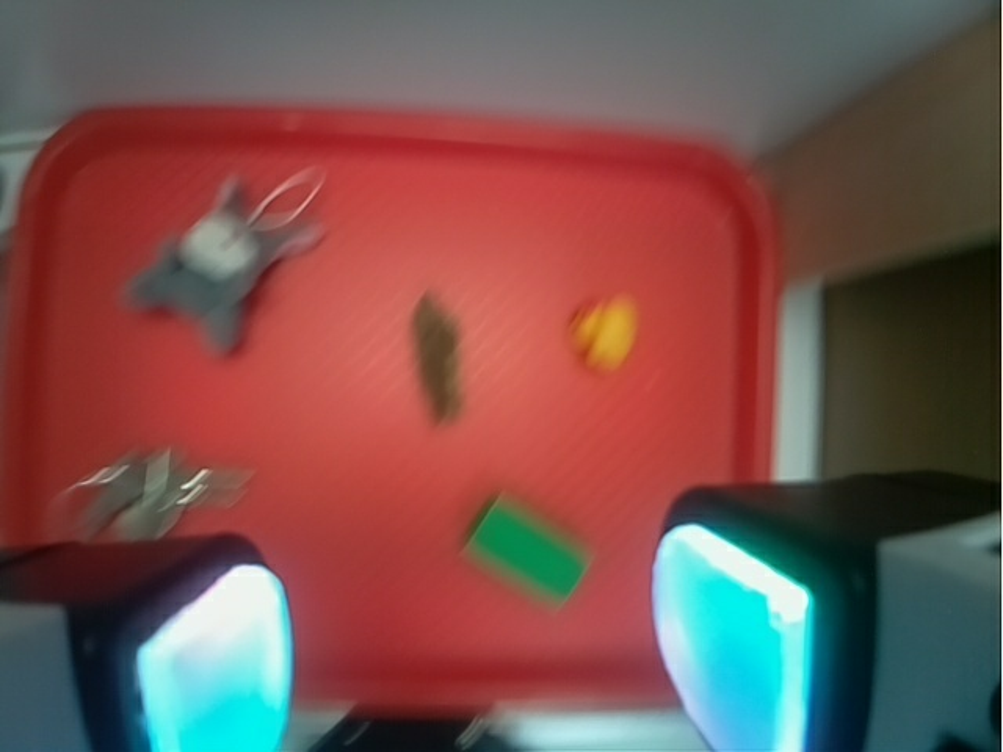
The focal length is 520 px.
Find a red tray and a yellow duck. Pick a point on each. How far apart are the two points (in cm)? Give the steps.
Red tray: pixel (517, 220), depth ≈ 27.9 cm
Yellow duck: pixel (604, 328), depth ≈ 26.0 cm
Offset across the image ≈ 7.4 cm
Depth offset = 27.9 - 26.0 = 1.9 cm
Total distance = √(offset across the image² + depth offset²) = √(7.4² + 1.9²) = 7.6 cm
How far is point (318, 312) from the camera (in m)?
0.27
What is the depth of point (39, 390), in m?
0.25
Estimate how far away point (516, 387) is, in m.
0.28
